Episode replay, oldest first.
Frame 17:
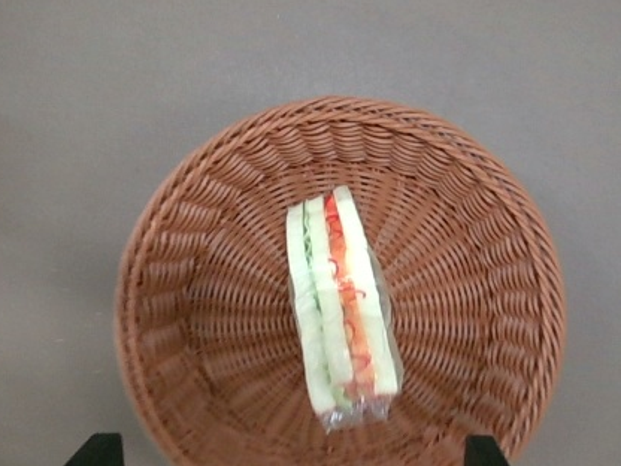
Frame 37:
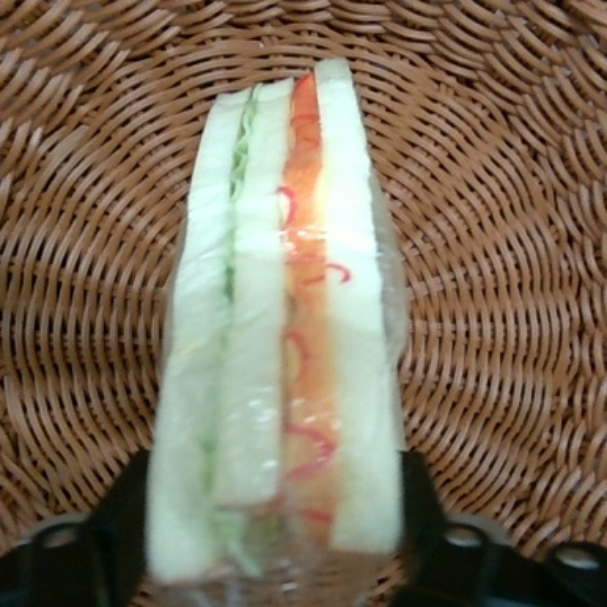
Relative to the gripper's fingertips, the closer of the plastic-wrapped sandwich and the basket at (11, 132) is the plastic-wrapped sandwich.
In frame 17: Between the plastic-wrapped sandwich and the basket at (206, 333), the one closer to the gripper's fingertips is the plastic-wrapped sandwich.
